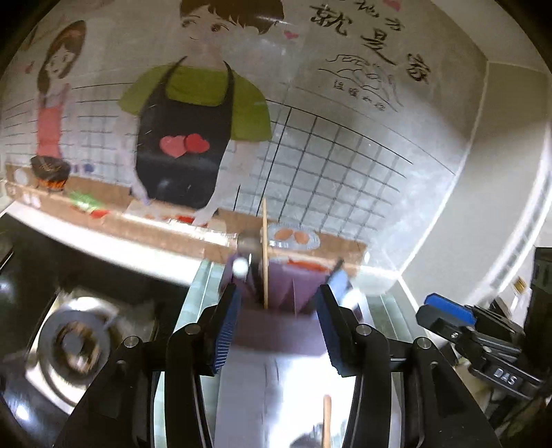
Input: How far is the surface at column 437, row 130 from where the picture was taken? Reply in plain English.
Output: Along the camera's viewing axis, the surface at column 437, row 130 is 28.4 centimeters out.
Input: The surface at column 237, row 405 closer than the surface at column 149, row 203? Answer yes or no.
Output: yes
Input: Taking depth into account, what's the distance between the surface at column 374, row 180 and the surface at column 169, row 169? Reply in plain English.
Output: The surface at column 169, row 169 lies at a distance from the surface at column 374, row 180 of about 35.5 centimeters.
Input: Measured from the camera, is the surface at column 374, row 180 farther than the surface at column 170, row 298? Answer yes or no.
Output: yes
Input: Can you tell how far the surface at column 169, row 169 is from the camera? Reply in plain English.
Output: The depth of the surface at column 169, row 169 is 31.4 centimeters.
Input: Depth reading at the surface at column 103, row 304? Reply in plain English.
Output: The depth at the surface at column 103, row 304 is 23.1 centimeters.
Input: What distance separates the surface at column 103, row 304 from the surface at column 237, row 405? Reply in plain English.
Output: The surface at column 103, row 304 and the surface at column 237, row 405 sit about 24.4 centimeters from each other.
